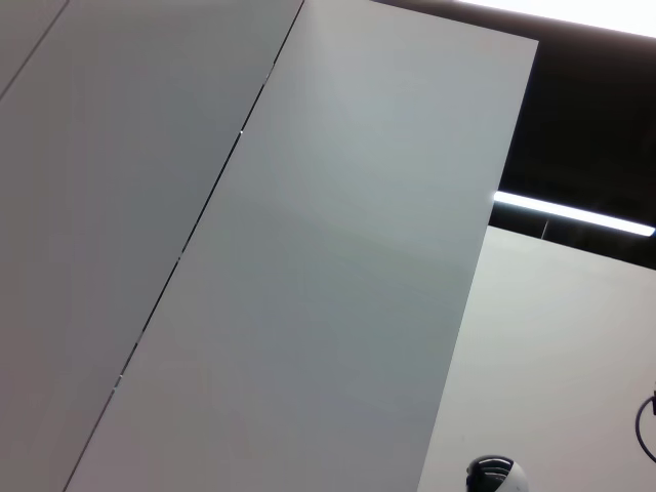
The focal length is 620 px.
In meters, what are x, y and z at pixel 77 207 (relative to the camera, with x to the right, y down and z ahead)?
(-0.245, -0.041, 0.634)

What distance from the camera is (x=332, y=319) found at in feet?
2.686

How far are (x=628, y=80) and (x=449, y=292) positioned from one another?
237.2cm

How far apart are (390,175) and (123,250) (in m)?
0.391

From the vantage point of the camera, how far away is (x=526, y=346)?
2574mm

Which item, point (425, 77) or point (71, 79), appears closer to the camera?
point (71, 79)

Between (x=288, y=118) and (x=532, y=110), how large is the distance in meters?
2.302

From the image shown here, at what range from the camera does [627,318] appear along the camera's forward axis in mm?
2613

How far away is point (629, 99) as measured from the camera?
9.219 ft

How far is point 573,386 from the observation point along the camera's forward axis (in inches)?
98.20

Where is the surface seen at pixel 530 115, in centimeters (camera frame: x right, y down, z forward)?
(99.4, -63.2, 298.5)

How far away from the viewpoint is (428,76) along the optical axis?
982 mm

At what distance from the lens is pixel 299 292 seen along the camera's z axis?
836mm

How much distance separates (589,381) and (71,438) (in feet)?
7.367

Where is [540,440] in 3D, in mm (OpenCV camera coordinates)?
(836, 733, 2400)

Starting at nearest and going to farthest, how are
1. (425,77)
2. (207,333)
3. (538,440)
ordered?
(207,333) < (425,77) < (538,440)

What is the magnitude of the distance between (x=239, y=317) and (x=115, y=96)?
1.055 ft

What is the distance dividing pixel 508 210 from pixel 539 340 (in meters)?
0.855

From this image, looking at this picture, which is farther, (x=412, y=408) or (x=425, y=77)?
(x=425, y=77)

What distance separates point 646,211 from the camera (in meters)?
3.264

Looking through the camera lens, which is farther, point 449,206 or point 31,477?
point 449,206

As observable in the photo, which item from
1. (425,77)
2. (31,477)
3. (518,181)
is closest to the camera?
(31,477)

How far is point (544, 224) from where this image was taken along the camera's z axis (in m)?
3.185
